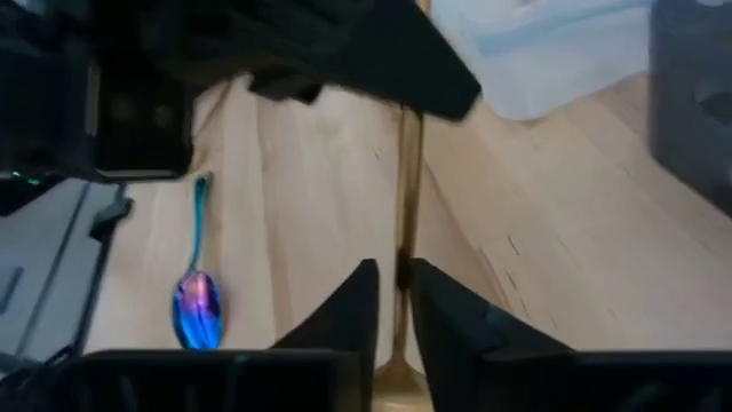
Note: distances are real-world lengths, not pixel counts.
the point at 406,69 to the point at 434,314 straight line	62 mm
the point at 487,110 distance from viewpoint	272 mm
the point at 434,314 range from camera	81 mm
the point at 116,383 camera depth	35 mm
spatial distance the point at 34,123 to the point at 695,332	250 mm
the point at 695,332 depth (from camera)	155 mm
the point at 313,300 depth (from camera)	246 mm
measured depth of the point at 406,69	97 mm
